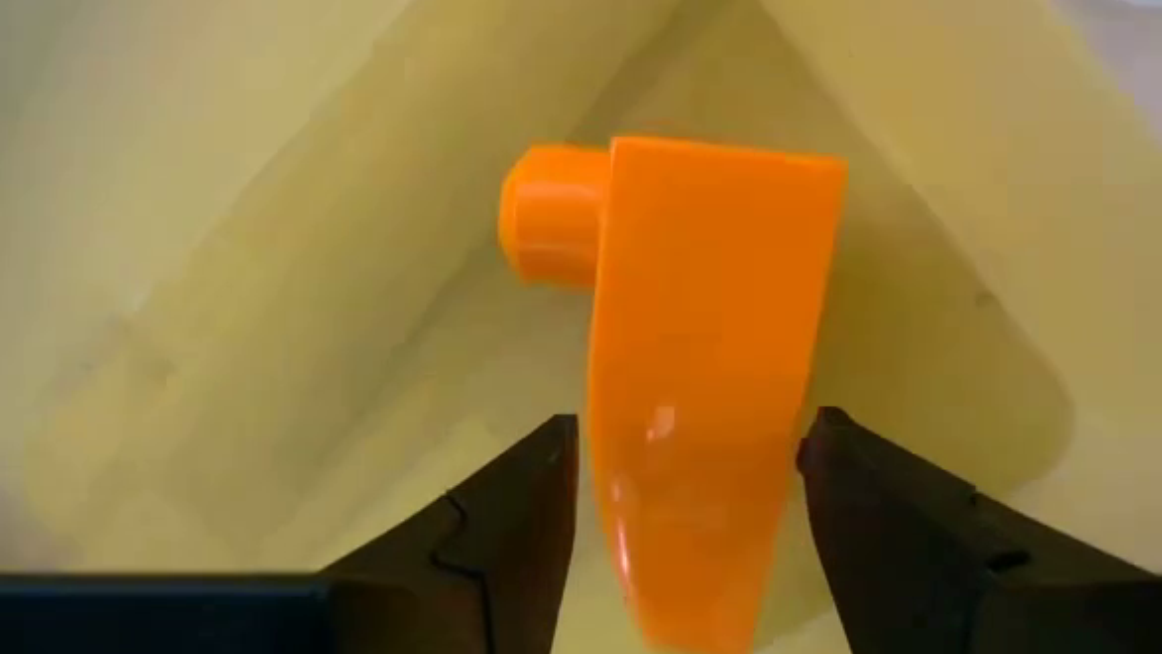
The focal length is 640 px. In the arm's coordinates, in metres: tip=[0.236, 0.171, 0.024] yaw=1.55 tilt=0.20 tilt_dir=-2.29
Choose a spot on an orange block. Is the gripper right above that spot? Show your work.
Orange block: pixel (702, 381)
Spot straight below the gripper: (691, 437)
Gap right in the picture ≈ 0.003 m
Gap up in the picture ≈ 0.012 m
Picture right, in the arm's axes = (cos(yaw), sin(yaw)) = (cos(1.55), sin(1.55)) = (0.021, 1.000)
Picture up, in the arm's axes = (-sin(yaw), cos(yaw)) = (-1.000, 0.021)
Move = gap right · picture right + gap up · picture up = 0.003 · (0.021, 1.000) + 0.012 · (-1.000, 0.021) = (-0.012, 0.003) m
Target = tip + move = (0.236, 0.171) + (-0.012, 0.003) = (0.224, 0.174) m
Length of the move = √((-0.012)² + 0.003²) = 0.012 m
Lined up (within 0.02 m)? 0.012 < 0.02, so yes
